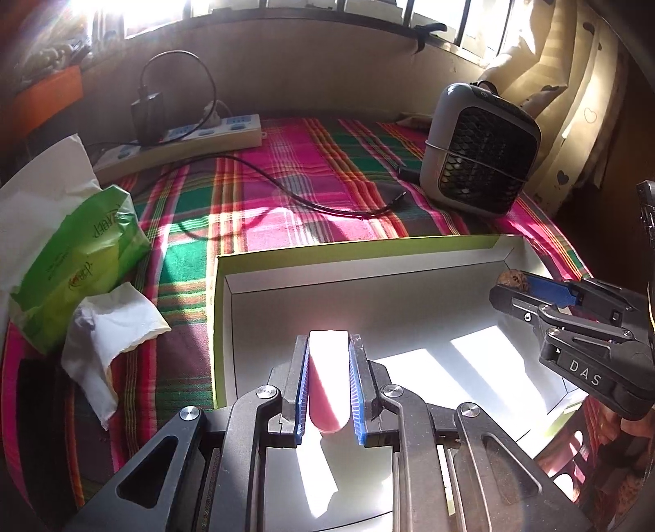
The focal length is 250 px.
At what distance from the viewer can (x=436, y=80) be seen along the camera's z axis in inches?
15.18

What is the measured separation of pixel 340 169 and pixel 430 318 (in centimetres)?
19.0

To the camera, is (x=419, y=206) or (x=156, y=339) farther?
(x=419, y=206)

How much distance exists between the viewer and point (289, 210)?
203 millimetres

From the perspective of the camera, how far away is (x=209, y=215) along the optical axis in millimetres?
192

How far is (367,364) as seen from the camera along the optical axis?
91 mm

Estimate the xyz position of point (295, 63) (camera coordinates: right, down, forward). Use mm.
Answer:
(-55, -383, 325)

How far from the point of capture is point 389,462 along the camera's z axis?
0.100 meters

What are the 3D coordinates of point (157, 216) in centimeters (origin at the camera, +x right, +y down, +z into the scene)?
(-15.6, -5.7, 19.0)

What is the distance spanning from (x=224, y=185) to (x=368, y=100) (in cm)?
37.5

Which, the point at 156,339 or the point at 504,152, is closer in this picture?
the point at 156,339

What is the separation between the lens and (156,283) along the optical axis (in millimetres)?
148

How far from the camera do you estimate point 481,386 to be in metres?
0.127

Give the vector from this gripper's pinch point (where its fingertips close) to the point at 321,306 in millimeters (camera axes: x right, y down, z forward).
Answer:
(-3, -18, 21)

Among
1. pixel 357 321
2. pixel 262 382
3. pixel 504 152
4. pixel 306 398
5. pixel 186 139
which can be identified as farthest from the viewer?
pixel 186 139

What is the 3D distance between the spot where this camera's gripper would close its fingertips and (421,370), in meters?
0.058

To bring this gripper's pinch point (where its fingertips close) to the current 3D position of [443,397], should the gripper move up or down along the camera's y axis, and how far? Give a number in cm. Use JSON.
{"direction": "down", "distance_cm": 3.4}

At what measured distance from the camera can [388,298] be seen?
160 millimetres

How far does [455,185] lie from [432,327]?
148 mm

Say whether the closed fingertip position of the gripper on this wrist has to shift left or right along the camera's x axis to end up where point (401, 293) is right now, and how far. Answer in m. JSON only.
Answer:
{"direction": "right", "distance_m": 0.051}

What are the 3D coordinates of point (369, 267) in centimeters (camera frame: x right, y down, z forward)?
(2.7, -0.7, 15.9)

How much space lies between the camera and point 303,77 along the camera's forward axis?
34.9cm

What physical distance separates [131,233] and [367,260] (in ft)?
0.539

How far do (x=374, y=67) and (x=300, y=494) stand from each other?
1.921 feet

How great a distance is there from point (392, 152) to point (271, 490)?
0.380m

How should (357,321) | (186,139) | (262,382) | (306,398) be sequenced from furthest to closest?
(186,139) > (357,321) > (262,382) > (306,398)

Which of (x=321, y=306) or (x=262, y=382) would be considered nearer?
(x=262, y=382)
